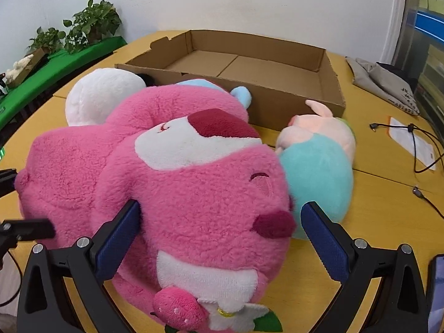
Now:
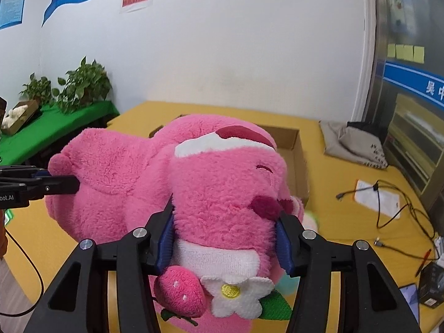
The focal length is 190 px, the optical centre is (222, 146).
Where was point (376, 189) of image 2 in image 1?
[410, 131]
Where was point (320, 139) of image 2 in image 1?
[347, 71]
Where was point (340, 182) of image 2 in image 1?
[372, 113]
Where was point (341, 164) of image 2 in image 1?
[372, 97]
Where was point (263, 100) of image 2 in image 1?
[284, 28]
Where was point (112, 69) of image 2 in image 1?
[121, 4]
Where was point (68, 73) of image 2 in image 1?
[74, 16]
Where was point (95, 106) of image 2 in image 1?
[103, 42]
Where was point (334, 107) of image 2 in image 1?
[361, 46]
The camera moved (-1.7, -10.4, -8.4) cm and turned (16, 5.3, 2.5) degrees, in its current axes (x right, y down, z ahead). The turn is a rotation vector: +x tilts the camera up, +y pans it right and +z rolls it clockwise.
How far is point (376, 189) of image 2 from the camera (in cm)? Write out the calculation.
In image 1: (410, 131)
Lens distortion: too large to triangulate
Estimated depth ≈ 44.4 cm
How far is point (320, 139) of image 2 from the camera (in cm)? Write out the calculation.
In image 1: (347, 71)
Lens distortion: too large to triangulate
Estimated depth ≈ 76.3 cm
